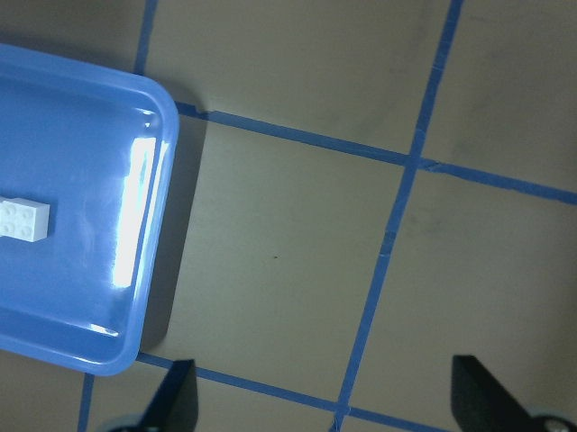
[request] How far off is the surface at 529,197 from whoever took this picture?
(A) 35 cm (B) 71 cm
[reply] (A) 35 cm
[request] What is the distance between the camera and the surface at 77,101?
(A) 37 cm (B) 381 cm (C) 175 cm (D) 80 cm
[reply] (A) 37 cm
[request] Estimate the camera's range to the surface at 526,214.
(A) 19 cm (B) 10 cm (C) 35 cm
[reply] (C) 35 cm
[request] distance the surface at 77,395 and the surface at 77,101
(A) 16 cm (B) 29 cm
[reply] (B) 29 cm
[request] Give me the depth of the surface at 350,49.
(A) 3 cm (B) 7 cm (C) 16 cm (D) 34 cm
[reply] (D) 34 cm
